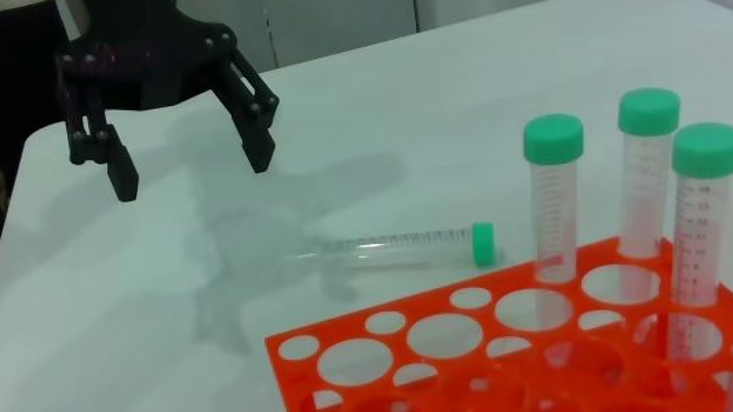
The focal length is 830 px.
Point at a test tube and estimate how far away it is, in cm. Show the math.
Pixel: (553, 135)
Endpoints: (553, 115), (553, 283)
Span in pixels = 283 - 115 = 168 px
Real span ~ 6.6 cm
Distance = focal length * real span / span in pixels = 830 * 6.6 / 168 = 32.6 cm
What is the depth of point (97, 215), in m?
0.594
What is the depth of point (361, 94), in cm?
70.2
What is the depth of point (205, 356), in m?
0.441
